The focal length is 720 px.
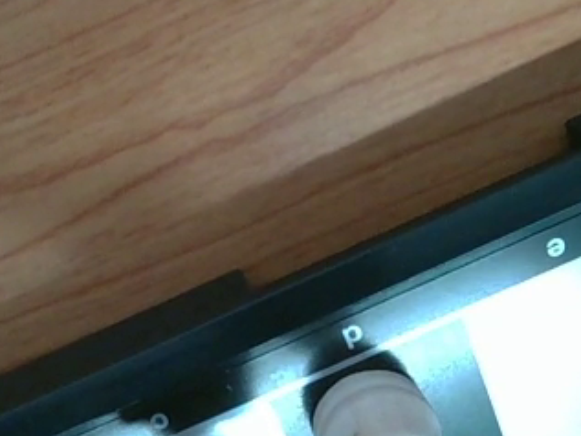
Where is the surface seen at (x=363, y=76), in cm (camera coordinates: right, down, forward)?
(1.1, -2.1, 11.3)

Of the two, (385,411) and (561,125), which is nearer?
(385,411)

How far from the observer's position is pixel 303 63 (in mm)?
110

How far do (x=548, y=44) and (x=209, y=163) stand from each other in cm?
5.5

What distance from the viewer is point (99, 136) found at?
0.351 ft

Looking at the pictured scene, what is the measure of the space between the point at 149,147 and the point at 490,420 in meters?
0.07

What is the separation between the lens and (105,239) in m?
0.11

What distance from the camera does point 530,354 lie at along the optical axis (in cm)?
11.4

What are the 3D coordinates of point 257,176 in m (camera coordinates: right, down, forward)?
(-0.005, -0.006, 0.114)

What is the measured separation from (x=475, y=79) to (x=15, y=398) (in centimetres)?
8.7

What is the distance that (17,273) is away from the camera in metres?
0.11

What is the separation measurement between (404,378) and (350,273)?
18mm

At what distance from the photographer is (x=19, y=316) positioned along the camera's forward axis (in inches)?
4.43

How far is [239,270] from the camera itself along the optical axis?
117mm

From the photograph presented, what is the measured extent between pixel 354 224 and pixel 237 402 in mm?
35

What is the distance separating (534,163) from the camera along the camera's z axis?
123mm

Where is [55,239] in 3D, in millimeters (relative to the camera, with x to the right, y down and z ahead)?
(-37, 3, 110)

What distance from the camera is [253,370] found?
0.345ft

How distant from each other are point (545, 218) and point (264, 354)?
0.04 m
